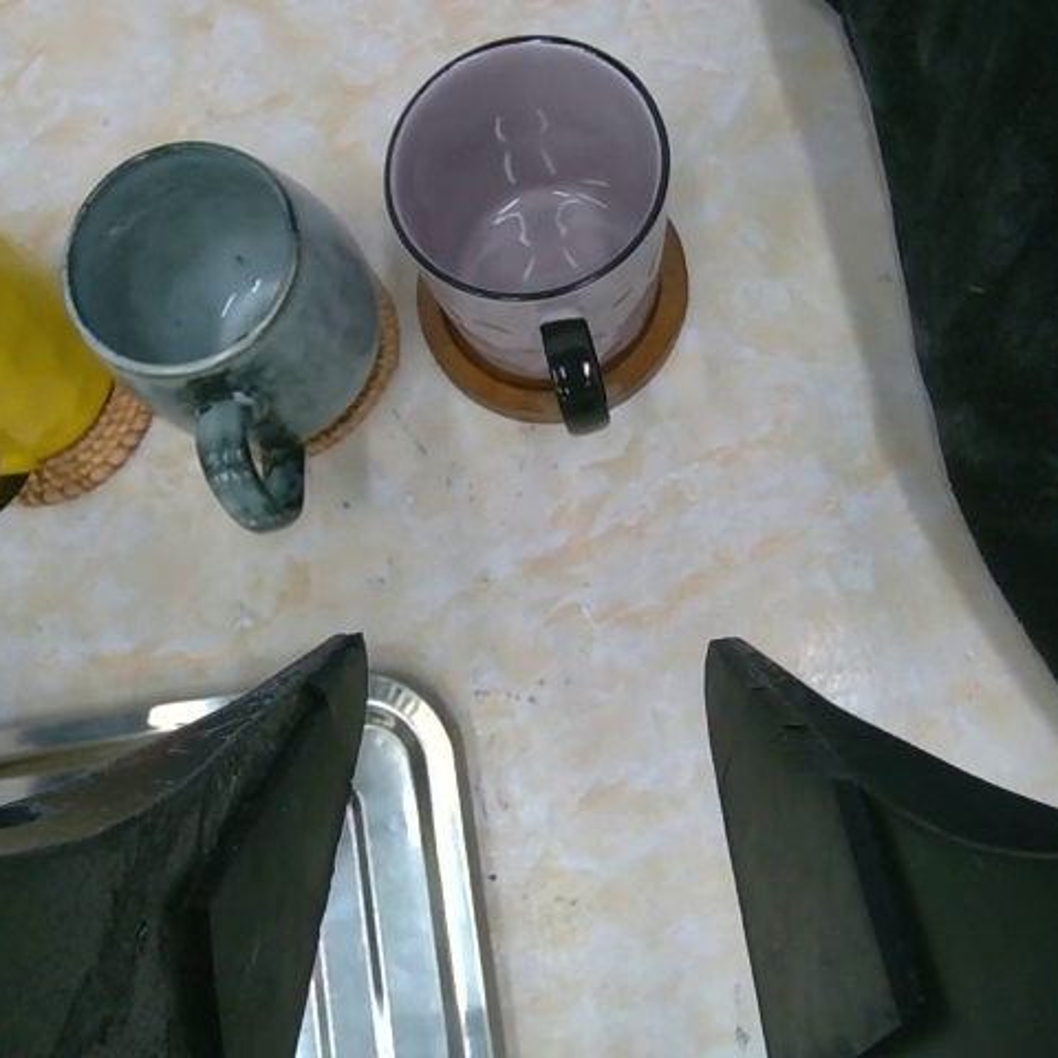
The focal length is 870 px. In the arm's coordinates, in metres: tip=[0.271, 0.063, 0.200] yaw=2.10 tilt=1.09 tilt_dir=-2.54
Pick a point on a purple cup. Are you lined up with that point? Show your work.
Purple cup: at (525, 199)
Going straight down, the gripper lands at: (600, 689)
Error right in the image ≈ -0.026 m
Error up in the image ≈ 0.187 m
Image right, in the arm's axes = (cos(yaw), sin(yaw)) = (cos(2.10), sin(2.10)) = (-0.505, 0.863)
Image up, in the arm's axes = (-sin(yaw), cos(yaw)) = (-0.863, -0.505)
Move = error right × image right + error up × image up = -0.026 × (-0.505, 0.863) + 0.187 × (-0.863, -0.505) = (-0.148, -0.117) m
Goal = tip + move = (0.271, 0.063) + (-0.148, -0.117) = (0.123, -0.054) m
Length of the move = √((-0.148)² + (-0.117)²) = 0.189 m
Lined up (within 0.02 m)? 0.189 ≥ 0.02, so no
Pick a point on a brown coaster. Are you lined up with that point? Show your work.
Brown coaster: at (657, 331)
Going straight down, the gripper lands at: (600, 689)
Error right in the image ≈ 0.024 m
Error up in the image ≈ 0.139 m
Image right, in the arm's axes = (cos(yaw), sin(yaw)) = (cos(2.10), sin(2.10)) = (-0.505, 0.863)
Image up, in the arm's axes = (-sin(yaw), cos(yaw)) = (-0.863, -0.505)
Move = error right × image right + error up × image up = 0.024 × (-0.505, 0.863) + 0.139 × (-0.863, -0.505) = (-0.132, -0.049) m
Goal = tip + move = (0.271, 0.063) + (-0.132, -0.049) = (0.139, 0.014) m
Length of the move = √((-0.132)² + (-0.049)²) = 0.141 m
Lined up (within 0.02 m)? 0.141 ≥ 0.02, so no
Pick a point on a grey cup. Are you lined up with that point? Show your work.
Grey cup: at (217, 276)
Going straight down, the gripper lands at: (600, 689)
Error right in the image ≈ -0.150 m
Error up in the image ≈ 0.161 m
Image right, in the arm's axes = (cos(yaw), sin(yaw)) = (cos(2.10), sin(2.10)) = (-0.505, 0.863)
Image up, in the arm's axes = (-sin(yaw), cos(yaw)) = (-0.863, -0.505)
Move = error right × image right + error up × image up = -0.150 × (-0.505, 0.863) + 0.161 × (-0.863, -0.505) = (-0.063, -0.211) m
Goal = tip + move = (0.271, 0.063) + (-0.063, -0.211) = (0.208, -0.148) m
Length of the move = √((-0.063)² + (-0.211)²) = 0.220 m
Lined up (within 0.02 m)? 0.220 ≥ 0.02, so no
